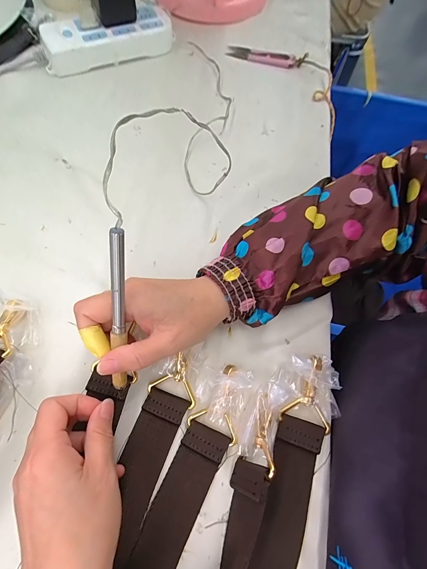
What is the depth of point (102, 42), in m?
0.39
